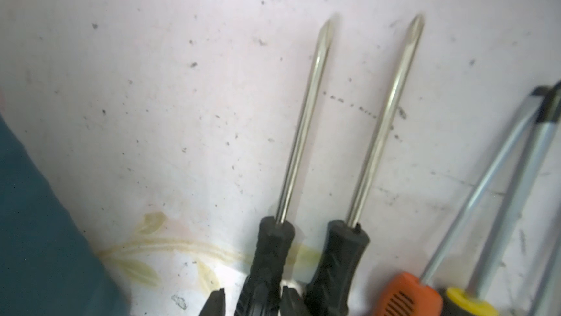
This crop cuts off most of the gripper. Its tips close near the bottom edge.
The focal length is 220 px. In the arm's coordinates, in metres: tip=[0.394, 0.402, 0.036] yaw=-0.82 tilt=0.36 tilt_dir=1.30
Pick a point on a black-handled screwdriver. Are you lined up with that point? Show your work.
Black-handled screwdriver: at (271, 243)
Spot straight below the gripper: (252, 301)
Error right in the image ≈ 0.007 m
Error up in the image ≈ 0.025 m
Image right, in the arm's axes = (cos(yaw), sin(yaw)) = (cos(-0.82), sin(-0.82)) = (0.682, -0.731)
Image up, in the arm's axes = (-sin(yaw), cos(yaw)) = (0.731, 0.682)
Move = error right × image right + error up × image up = 0.007 × (0.682, -0.731) + 0.025 × (0.731, 0.682) = (0.023, 0.012) m
Target = tip + move = (0.394, 0.402) + (0.023, 0.012) = (0.417, 0.414) m
Distance to move = √(0.023² + 0.012²) = 0.026 m
Lined up (within 0.02 m)? 0.026 ≥ 0.02, so no
